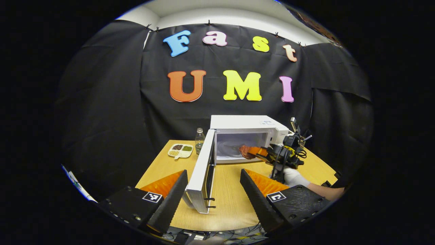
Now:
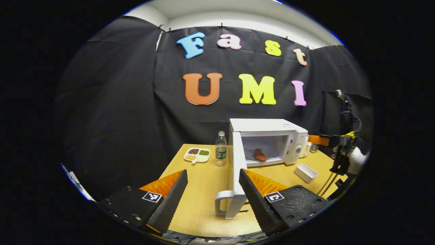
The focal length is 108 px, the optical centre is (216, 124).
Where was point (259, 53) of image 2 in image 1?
[246, 49]
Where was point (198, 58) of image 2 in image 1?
[183, 56]
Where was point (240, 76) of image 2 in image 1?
[224, 72]
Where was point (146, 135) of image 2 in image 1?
[134, 132]
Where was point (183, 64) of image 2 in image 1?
[168, 62]
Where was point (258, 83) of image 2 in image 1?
[243, 80]
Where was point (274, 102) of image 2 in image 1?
[259, 98]
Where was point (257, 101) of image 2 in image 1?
[241, 97]
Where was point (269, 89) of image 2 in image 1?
[255, 85]
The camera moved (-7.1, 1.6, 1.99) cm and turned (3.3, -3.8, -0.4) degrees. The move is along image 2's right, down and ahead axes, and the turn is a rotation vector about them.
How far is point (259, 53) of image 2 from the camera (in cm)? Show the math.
In image 1: (246, 49)
Lens distortion: too large to triangulate
Depth ~ 73.1 cm
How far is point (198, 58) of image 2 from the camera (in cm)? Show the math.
In image 1: (183, 56)
Lens distortion: too large to triangulate
Depth ~ 72.3 cm
